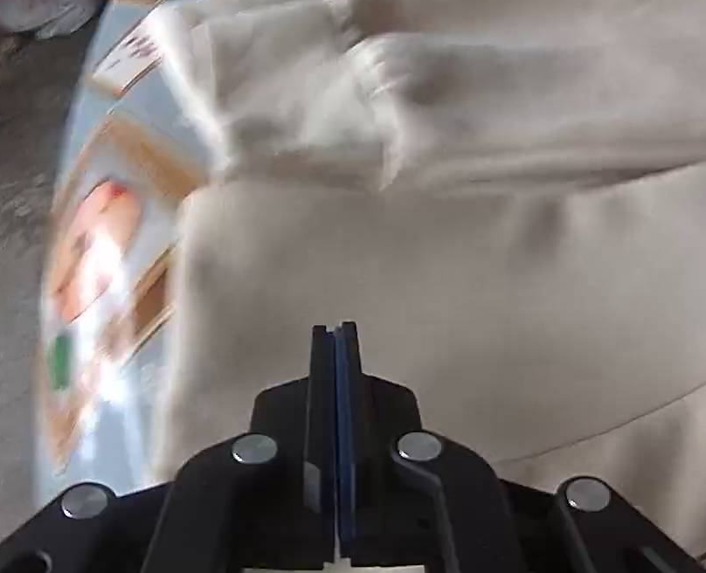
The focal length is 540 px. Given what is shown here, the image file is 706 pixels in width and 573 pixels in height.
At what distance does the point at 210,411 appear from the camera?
0.443 feet

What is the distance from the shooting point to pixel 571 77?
0.735 feet

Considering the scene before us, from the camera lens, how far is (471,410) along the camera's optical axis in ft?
0.48

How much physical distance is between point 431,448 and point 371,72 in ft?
0.56

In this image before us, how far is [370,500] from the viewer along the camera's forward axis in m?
0.08

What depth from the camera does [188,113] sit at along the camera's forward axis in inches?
9.37

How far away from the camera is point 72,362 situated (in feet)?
0.63

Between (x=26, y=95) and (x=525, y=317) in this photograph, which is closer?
(x=525, y=317)

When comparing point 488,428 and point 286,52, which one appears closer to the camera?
point 488,428

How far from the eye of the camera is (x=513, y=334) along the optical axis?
0.16 meters

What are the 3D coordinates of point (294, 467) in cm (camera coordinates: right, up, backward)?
(-0.9, -3.0, -8.4)

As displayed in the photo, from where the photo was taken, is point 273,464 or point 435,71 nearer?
point 273,464

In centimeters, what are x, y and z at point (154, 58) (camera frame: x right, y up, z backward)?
(-11.4, 12.8, -27.2)

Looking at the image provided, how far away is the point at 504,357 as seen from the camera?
0.15m

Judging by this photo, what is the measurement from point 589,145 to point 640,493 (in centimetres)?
12.9

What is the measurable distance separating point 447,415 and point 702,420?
8.6 cm

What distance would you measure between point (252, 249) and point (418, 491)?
0.312 ft

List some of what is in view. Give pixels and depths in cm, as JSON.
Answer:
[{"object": "patterned bed cover", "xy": [114, 255], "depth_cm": 20.5}, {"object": "cream sweatshirt", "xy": [542, 288], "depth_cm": 16.5}]
